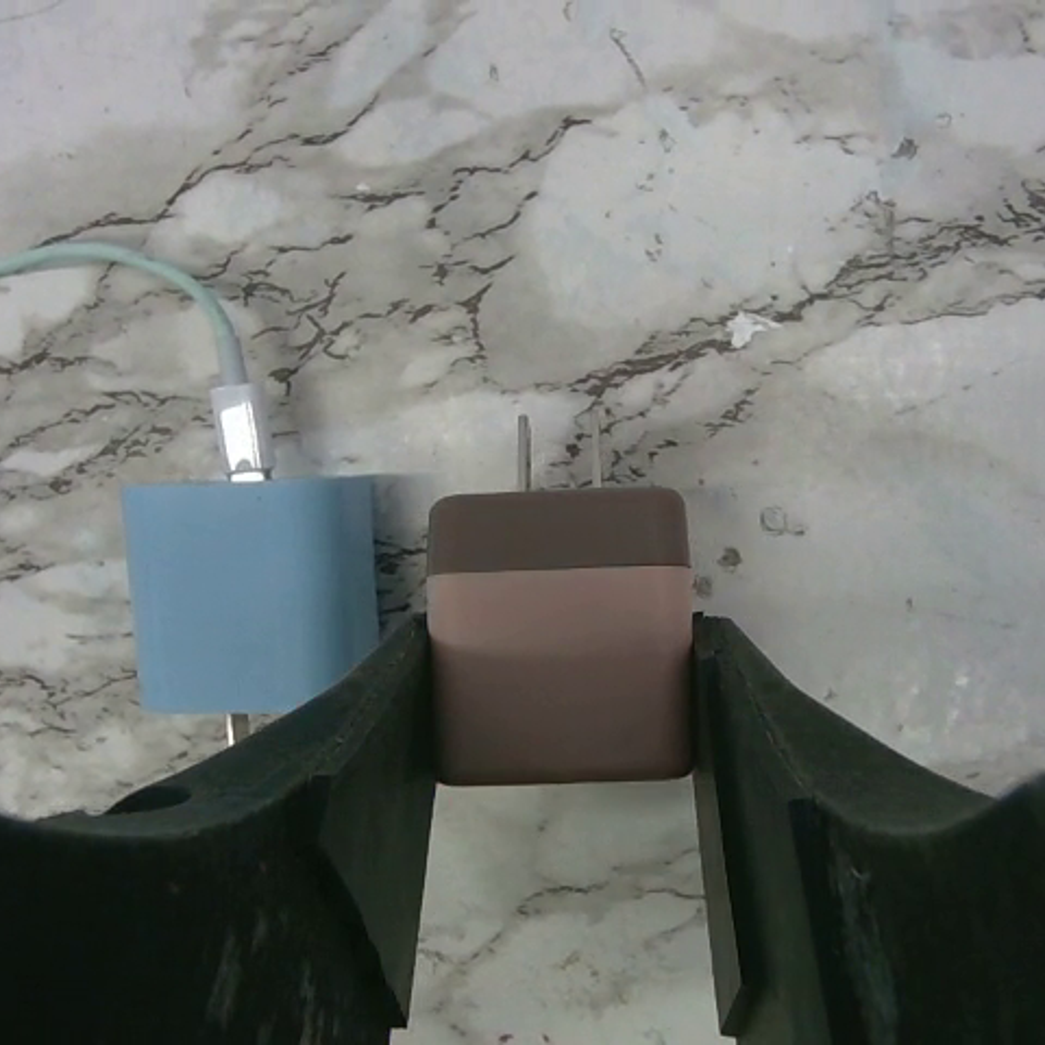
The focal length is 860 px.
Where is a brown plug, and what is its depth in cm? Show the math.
Position in the image: (560, 632)
Opposite edges: (559, 490), (559, 782)
Apparent size = 782 − 490 = 292 px
Actual size ≈ 4.4 cm
Depth = focal length × actual size ÷ apparent size = 860 × 4.4 ÷ 292 = 13.0 cm
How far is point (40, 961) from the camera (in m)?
0.05
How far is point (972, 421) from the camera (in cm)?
16.4
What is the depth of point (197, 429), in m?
0.18
